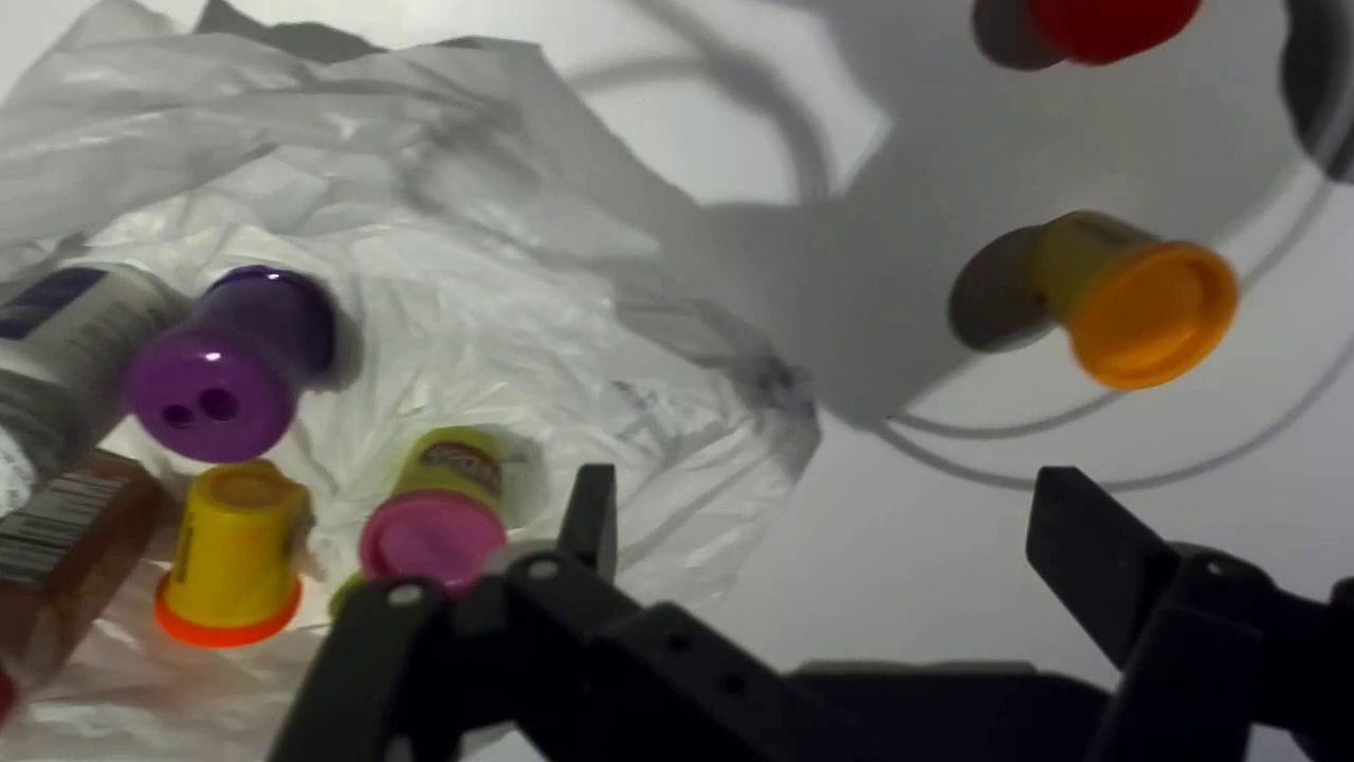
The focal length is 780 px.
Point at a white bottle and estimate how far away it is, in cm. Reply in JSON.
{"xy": [81, 319], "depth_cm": 23.5}
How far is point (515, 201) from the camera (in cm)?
20.6
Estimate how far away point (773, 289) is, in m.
0.294
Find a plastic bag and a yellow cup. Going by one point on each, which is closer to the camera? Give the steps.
Plastic bag: pixel (373, 170), depth ≈ 20.5 cm
Yellow cup: pixel (227, 596), depth ≈ 28.9 cm
Compare the depths: 20.5 < 28.9
Answer: plastic bag
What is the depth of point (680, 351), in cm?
24.1
